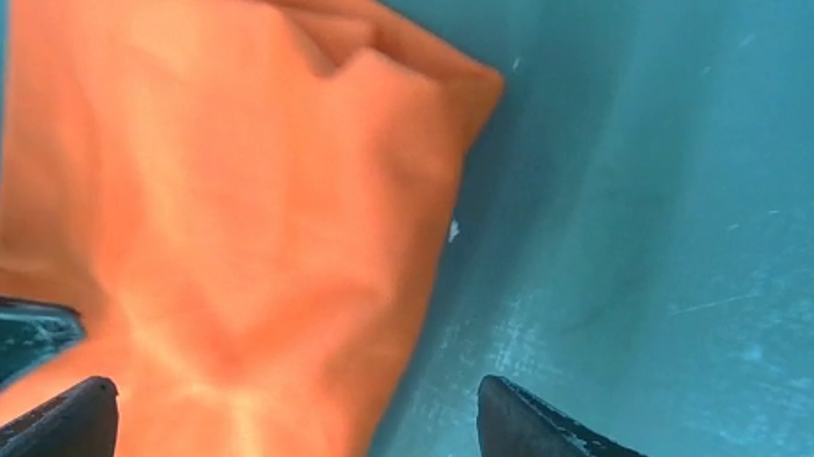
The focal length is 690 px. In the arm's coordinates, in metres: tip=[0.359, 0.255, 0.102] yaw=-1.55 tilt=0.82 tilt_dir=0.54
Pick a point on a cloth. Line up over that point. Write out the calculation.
Cloth: pixel (236, 137)
Going straight down, the gripper lands at: (380, 342)
Offset right in the image ≈ -0.043 m
Offset up in the image ≈ 0.056 m
Image right, in the arm's axes = (cos(yaw), sin(yaw)) = (cos(-1.55), sin(-1.55)) = (0.021, -1.000)
Image up, in the arm's axes = (-sin(yaw), cos(yaw)) = (1.000, 0.021)
Move = offset right × image right + offset up × image up = -0.043 × (0.021, -1.000) + 0.056 × (1.000, 0.021) = (0.055, 0.044) m
Goal = tip + move = (0.359, 0.255) + (0.055, 0.044) = (0.414, 0.299) m
Length of the move = √(0.055² + 0.044²) = 0.070 m
Lined up to begin with (within 0.02 m)? 0.070 ≥ 0.02, so no
